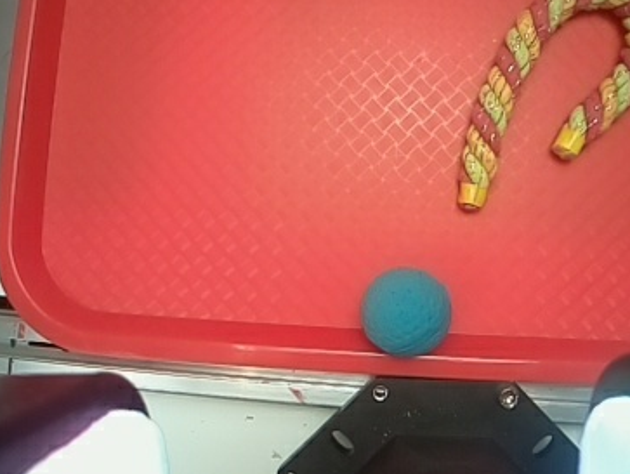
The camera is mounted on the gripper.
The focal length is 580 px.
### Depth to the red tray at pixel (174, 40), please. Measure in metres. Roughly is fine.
It's 0.30 m away.

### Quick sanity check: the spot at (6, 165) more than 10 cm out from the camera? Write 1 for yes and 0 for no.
1

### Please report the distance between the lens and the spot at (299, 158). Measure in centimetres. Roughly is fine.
That's 29 cm.

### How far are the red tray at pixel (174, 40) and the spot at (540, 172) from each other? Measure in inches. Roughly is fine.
Close to 8 in.

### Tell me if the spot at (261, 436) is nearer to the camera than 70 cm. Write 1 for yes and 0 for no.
1

